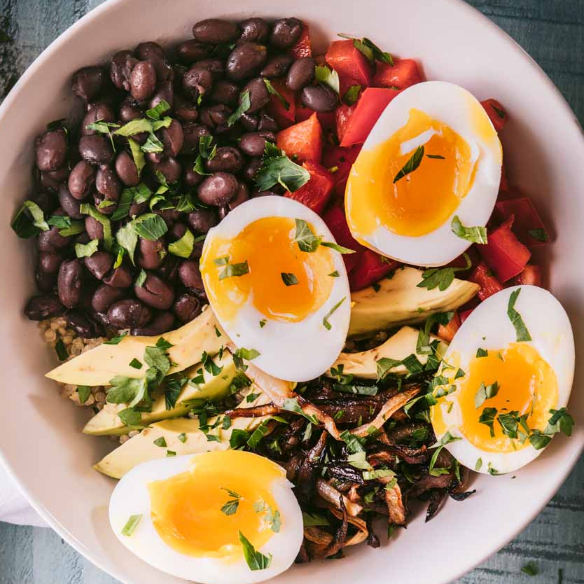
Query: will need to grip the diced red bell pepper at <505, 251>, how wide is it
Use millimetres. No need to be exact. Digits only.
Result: 13
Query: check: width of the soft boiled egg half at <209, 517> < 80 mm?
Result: Yes
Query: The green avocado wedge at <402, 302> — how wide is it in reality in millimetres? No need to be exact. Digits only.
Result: 15
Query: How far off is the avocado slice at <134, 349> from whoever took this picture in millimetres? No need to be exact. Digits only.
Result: 332
